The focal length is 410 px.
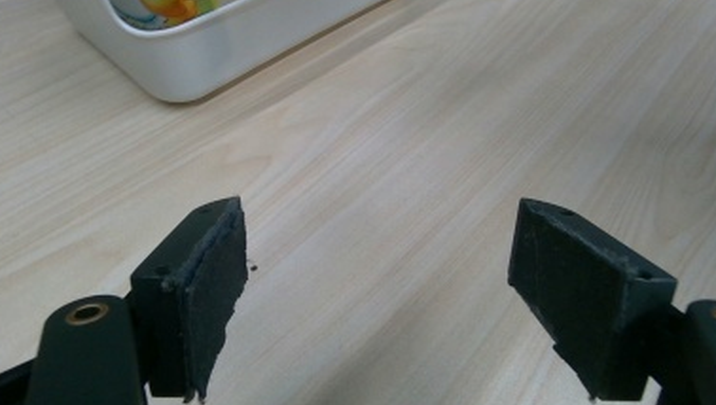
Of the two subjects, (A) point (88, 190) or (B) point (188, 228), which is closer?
(B) point (188, 228)

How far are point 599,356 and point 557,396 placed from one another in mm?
95

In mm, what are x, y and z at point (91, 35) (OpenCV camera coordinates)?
(-152, -96, 226)

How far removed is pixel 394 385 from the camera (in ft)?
0.497

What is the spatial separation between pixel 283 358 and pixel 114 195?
11.2 centimetres

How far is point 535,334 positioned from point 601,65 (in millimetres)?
202

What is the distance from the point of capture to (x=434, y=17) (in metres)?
0.295

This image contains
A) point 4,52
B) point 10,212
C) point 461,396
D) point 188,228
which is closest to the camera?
point 188,228

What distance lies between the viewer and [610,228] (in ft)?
0.655

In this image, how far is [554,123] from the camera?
0.784ft

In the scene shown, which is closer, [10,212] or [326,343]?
[326,343]

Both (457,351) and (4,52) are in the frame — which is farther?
(4,52)

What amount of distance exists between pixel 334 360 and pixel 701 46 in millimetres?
335

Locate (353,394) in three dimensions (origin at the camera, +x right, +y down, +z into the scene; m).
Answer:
(-0.002, 0.069, 0.148)

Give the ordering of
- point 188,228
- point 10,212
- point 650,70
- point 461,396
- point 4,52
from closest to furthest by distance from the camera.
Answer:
point 188,228 → point 461,396 → point 10,212 → point 4,52 → point 650,70

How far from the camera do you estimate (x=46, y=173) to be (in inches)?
7.58

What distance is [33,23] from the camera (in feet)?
0.849

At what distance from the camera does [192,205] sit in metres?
0.189

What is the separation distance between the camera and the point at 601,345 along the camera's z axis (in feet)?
0.245

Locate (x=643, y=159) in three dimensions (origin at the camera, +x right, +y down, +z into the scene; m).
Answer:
(0.155, -0.023, 0.228)

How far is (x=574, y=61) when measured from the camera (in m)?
0.276

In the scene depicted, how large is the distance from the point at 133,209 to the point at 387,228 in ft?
0.384

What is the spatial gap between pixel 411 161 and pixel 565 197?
7.8cm
